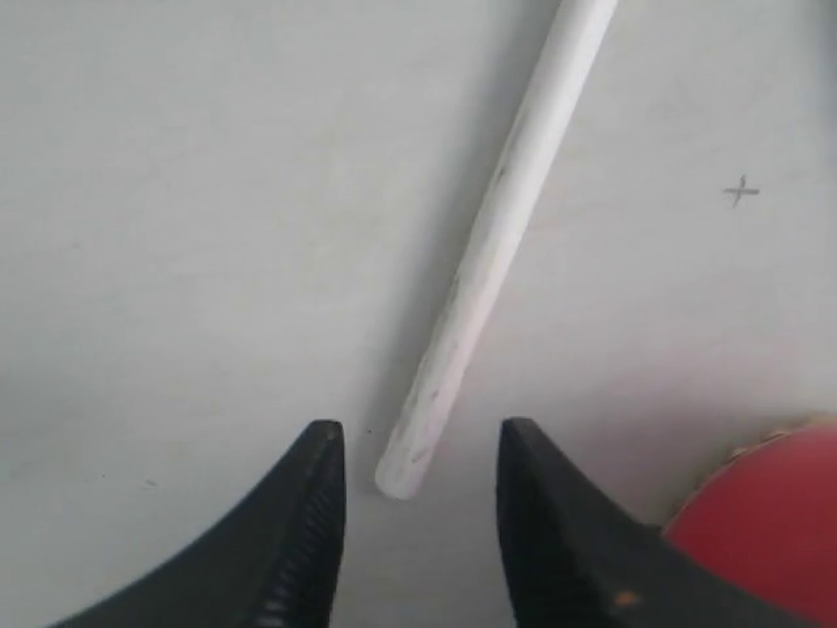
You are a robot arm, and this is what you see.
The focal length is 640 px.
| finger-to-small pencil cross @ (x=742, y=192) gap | 12.9 cm. |
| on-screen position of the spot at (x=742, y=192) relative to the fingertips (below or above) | Above. |
